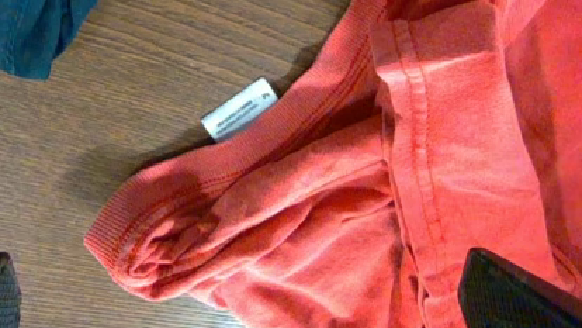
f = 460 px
- How much does the wrist need to advance for the fingertips to be even with the small white tag located at (241, 111)? Give it in cm. No need to be exact. Say it as you would aloud.
- Eleven centimetres
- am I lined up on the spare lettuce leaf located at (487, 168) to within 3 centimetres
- Not found
